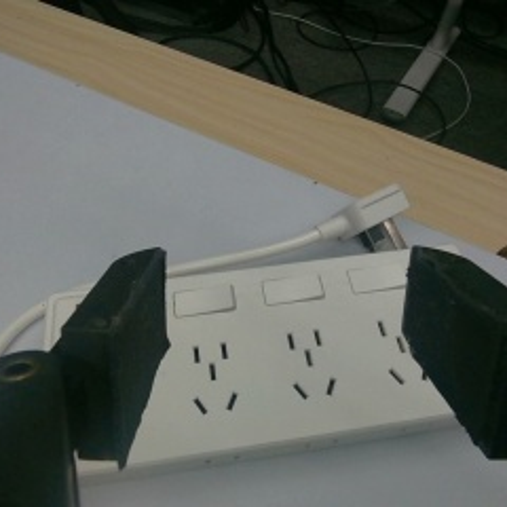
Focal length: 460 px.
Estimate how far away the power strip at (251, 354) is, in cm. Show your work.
True size ≈ 8.7 cm
Opposite edges: (239, 270), (267, 454)
Apparent size = √((267 − 239)² + (454 − 270)²) = 186 px
Depth = focal length × true size / apparent size = 460 × 8.7 / 186 = 21.5 cm
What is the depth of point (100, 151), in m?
0.316
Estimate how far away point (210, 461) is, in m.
0.196
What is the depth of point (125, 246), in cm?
27.3
